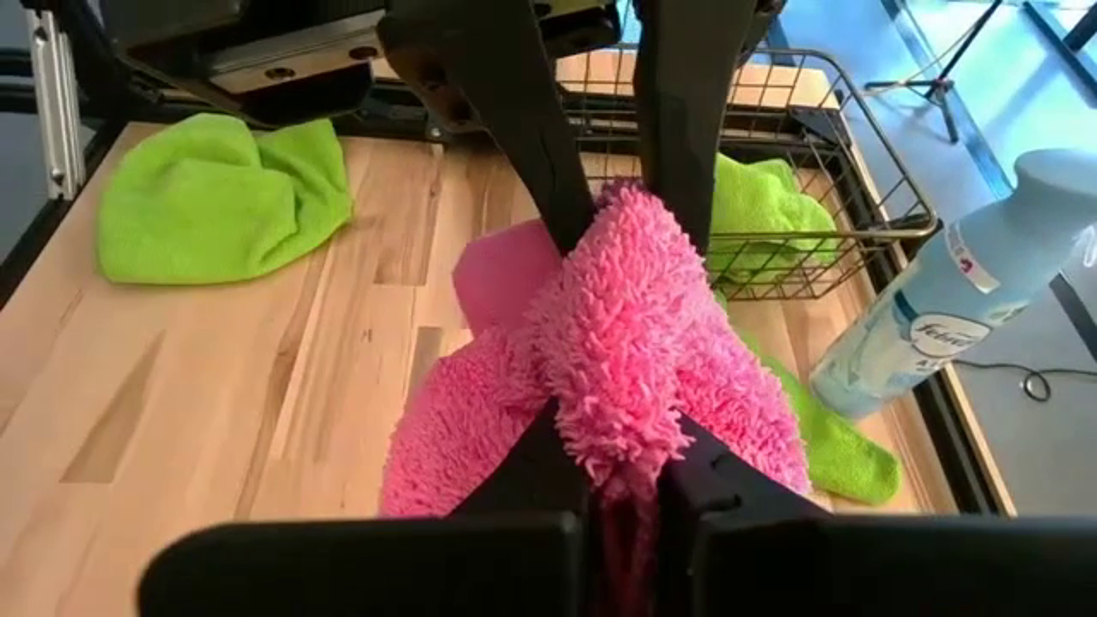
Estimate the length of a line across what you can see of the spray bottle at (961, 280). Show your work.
Physical size ≈ 6.0 cm
Edge pixels: (926, 242), (1001, 323)
Apparent size = √((1001 − 926)² + (323 − 242)²) = 110 px
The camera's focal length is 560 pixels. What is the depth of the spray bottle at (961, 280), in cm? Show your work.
Distance from the camera = focal length × physical size ÷ apparent size = 560 × 6.0 ÷ 110 = 30.5 cm
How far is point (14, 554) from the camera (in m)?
0.34
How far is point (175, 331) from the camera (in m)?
0.43
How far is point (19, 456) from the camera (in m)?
0.37
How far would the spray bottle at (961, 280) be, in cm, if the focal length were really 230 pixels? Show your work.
Distance from the camera = focal length × physical size ÷ apparent size = 230 × 6.0 ÷ 110 = 12.5 cm
